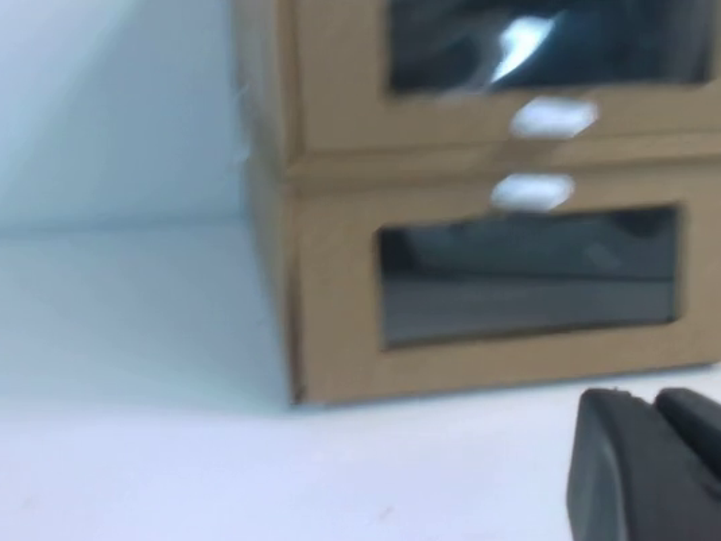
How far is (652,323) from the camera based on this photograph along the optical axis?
18.93 inches

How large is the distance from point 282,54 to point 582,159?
0.162 metres

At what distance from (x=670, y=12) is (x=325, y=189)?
190 millimetres

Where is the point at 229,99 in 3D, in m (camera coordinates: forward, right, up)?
(0.676, -0.109, 0.142)

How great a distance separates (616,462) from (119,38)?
2.033ft

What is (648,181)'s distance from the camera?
0.441m

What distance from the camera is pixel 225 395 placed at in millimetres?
468

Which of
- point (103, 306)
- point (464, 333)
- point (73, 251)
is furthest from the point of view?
point (73, 251)

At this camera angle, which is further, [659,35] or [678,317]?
[678,317]

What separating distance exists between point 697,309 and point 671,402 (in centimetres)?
39.9

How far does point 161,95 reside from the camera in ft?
2.177

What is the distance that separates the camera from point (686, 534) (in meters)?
0.080

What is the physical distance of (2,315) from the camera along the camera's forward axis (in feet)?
1.817

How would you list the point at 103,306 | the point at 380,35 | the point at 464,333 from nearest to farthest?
the point at 380,35 < the point at 464,333 < the point at 103,306

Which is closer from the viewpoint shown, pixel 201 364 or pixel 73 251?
pixel 201 364

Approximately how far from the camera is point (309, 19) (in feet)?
1.225

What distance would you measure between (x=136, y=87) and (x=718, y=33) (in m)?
0.431

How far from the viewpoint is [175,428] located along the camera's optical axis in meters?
0.437

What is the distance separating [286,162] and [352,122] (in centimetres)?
3.7

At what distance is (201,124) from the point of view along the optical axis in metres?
0.682

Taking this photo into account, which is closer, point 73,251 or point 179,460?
point 179,460

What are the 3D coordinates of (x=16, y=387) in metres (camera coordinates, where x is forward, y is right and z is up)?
(0.471, -0.200, -0.069)

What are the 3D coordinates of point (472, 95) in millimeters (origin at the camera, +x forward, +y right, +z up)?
(405, 55, 86)
